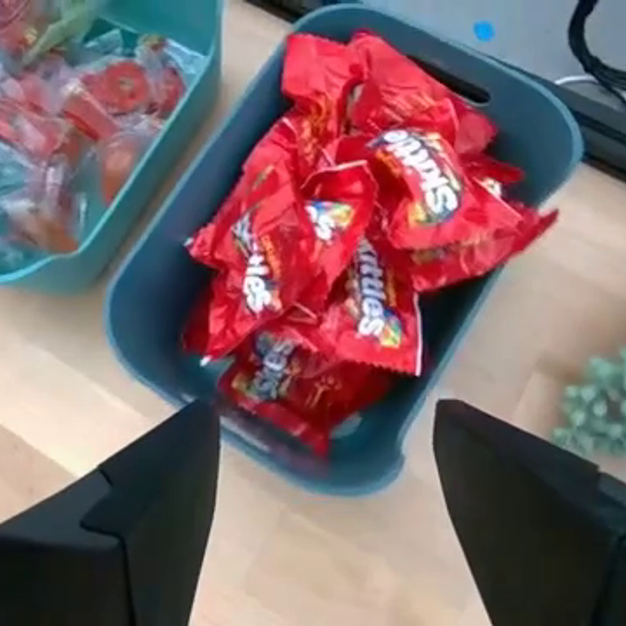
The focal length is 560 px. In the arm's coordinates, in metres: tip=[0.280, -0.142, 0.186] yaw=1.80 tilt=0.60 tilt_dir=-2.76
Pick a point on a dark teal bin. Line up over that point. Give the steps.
Dark teal bin: at (159, 284)
Going straight down, the gripper lands at: (333, 436)
Gap right in the picture ≈ -0.078 m
Gap up in the picture ≈ 0.069 m
Picture right, in the arm's axes = (cos(yaw), sin(yaw)) = (cos(1.80), sin(1.80)) = (-0.227, 0.974)
Picture up, in the arm's axes = (-sin(yaw), cos(yaw)) = (-0.974, -0.227)
Move = gap right × picture right + gap up × picture up = -0.078 × (-0.227, 0.974) + 0.069 × (-0.974, -0.227) = (-0.050, -0.092) m
Target = tip + move = (0.280, -0.142) + (-0.050, -0.092) = (0.230, -0.234) m
Length of the move = √((-0.050)² + (-0.092)²) = 0.105 m
Lined up before moving (within 0.02 m)? 0.105 ≥ 0.02, so no
